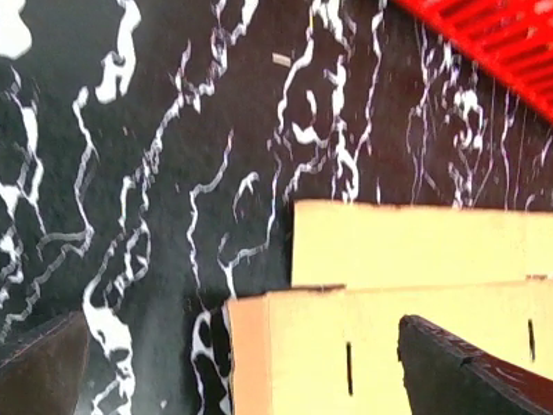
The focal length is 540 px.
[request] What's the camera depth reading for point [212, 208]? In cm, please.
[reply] 27.0 cm
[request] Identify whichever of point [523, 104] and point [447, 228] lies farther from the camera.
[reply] point [523, 104]
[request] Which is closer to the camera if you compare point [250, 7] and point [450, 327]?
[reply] point [250, 7]
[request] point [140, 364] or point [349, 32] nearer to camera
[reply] point [140, 364]
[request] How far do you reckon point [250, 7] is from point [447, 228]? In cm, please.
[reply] 18.4 cm
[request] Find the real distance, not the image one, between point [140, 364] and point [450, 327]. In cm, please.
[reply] 20.8 cm
